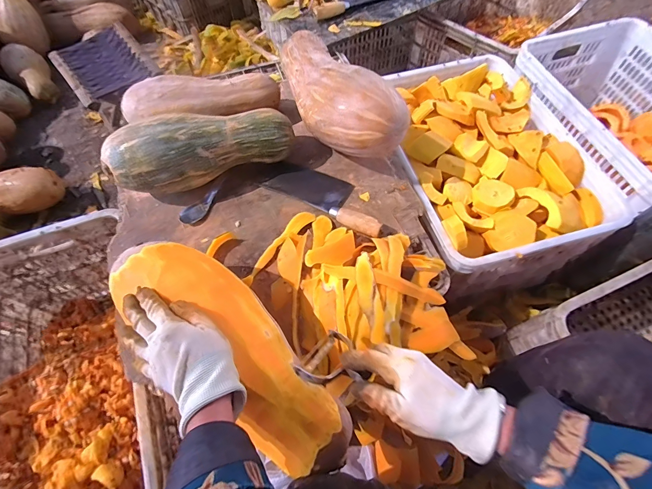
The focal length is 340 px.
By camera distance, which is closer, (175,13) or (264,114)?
(264,114)

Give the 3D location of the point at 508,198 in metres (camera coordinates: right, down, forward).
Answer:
(0.341, -0.086, 0.626)

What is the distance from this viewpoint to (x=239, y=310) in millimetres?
414

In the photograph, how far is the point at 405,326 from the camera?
50.4cm

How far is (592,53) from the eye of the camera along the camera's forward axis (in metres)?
0.936

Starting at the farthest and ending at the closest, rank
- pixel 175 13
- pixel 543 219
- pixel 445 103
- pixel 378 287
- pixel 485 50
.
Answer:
pixel 175 13
pixel 485 50
pixel 445 103
pixel 543 219
pixel 378 287

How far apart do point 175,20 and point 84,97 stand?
621 millimetres

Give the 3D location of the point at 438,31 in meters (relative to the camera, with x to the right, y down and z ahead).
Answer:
(0.327, -0.620, 0.974)

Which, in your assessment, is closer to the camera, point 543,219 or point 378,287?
point 378,287

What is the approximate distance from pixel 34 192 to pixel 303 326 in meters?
0.886

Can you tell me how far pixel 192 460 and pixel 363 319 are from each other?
0.893 feet

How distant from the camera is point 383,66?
3.818 ft

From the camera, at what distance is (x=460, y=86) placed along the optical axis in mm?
778

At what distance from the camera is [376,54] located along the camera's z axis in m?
1.119

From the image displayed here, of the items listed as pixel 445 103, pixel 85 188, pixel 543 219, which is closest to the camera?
pixel 543 219

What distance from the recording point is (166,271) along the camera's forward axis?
1.359ft

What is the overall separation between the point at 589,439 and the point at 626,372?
0.130 metres

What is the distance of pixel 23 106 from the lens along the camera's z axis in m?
1.109

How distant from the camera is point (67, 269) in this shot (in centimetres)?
72.3

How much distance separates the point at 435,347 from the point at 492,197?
315 millimetres

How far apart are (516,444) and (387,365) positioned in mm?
124

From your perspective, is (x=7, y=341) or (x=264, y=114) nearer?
(x=264, y=114)

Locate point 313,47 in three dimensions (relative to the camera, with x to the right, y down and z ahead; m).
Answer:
(-0.025, -0.384, 0.654)
